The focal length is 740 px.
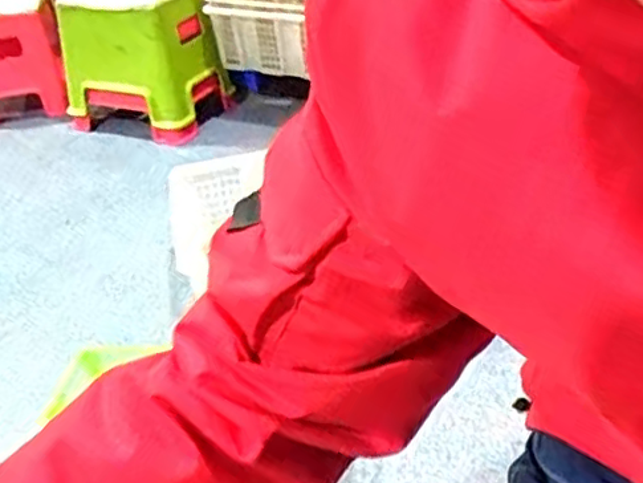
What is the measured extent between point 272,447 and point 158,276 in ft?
3.17

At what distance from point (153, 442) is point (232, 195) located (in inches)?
39.55

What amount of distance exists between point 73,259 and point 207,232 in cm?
26.7

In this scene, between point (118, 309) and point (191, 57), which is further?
point (191, 57)

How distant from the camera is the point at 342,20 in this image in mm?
242

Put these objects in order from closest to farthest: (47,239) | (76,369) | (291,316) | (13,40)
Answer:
(291,316)
(76,369)
(47,239)
(13,40)

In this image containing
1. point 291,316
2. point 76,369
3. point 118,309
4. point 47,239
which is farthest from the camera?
point 47,239

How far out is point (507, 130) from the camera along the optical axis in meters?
0.20

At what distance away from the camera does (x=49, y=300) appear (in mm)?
1254

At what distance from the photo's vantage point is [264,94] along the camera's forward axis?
1.91 m

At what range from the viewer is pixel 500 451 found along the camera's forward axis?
947 millimetres

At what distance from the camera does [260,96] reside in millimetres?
1903

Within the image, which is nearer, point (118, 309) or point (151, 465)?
point (151, 465)

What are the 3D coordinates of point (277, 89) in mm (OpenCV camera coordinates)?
(-115, -399, 1944)

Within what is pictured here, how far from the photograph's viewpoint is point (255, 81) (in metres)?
1.89

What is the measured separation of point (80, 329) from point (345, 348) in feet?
3.12

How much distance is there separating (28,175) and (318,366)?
1417mm

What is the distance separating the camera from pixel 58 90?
1.81m

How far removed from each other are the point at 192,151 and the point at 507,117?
157.2 centimetres

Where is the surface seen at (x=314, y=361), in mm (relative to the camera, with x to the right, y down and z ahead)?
(-3, 58, 362)

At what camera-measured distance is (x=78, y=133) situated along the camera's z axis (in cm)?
174.5

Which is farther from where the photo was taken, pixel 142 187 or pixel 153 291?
pixel 142 187

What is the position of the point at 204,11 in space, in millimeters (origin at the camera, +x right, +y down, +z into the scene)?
(-264, -521, 1668)
